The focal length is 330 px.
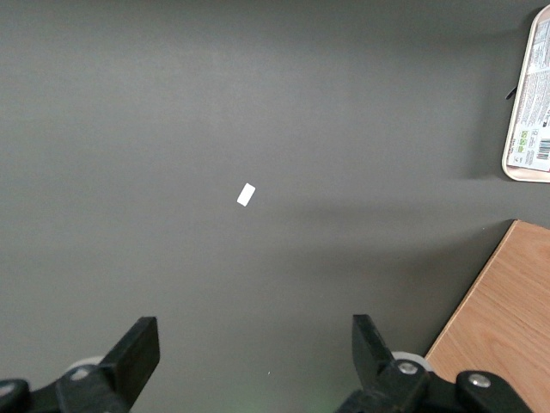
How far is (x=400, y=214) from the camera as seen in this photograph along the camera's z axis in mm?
576

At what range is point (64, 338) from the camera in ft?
2.091

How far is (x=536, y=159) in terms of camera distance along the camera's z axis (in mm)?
498

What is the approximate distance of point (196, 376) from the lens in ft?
2.185

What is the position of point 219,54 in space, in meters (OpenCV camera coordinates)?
(-0.088, -0.238, 0.506)

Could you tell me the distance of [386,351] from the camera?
10.9cm

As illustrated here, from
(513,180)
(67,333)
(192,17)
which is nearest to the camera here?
(192,17)

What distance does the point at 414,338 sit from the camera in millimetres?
651

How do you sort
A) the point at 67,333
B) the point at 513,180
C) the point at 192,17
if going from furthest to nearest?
the point at 67,333
the point at 513,180
the point at 192,17

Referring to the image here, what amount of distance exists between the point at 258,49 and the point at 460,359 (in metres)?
0.609

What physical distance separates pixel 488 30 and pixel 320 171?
0.323m

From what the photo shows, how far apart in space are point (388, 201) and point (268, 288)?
0.867 feet

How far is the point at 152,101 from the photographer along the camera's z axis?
20.60 inches

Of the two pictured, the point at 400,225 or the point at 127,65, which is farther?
the point at 400,225

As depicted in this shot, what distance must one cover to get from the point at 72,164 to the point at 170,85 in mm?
212

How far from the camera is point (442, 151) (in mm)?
545

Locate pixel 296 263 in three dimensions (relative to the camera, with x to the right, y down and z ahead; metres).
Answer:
(0.034, 0.095, 0.601)

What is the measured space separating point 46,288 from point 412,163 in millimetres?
685

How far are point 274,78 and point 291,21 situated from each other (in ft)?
0.278

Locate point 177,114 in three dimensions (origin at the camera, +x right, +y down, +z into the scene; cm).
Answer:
(-15.9, -15.4, 52.9)

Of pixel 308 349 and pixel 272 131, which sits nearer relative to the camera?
pixel 272 131

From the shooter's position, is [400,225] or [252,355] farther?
[252,355]

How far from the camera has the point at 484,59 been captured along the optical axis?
1.660 ft
